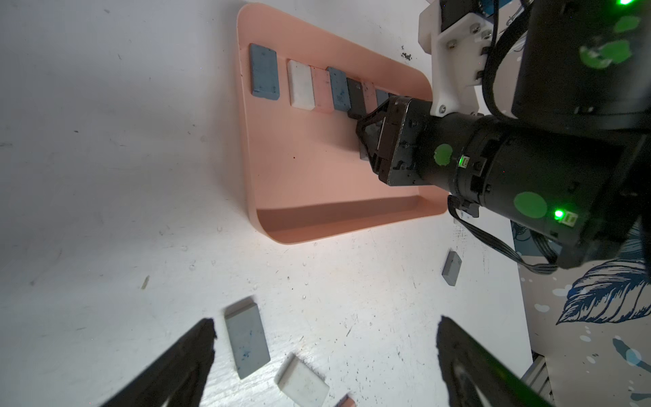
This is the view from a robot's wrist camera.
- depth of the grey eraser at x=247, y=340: 18 centimetres.
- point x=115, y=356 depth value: 14 centimetres.
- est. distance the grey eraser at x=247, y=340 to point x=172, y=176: 13 centimetres.
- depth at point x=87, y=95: 15 centimetres.
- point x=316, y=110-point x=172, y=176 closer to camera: Point x=172, y=176.
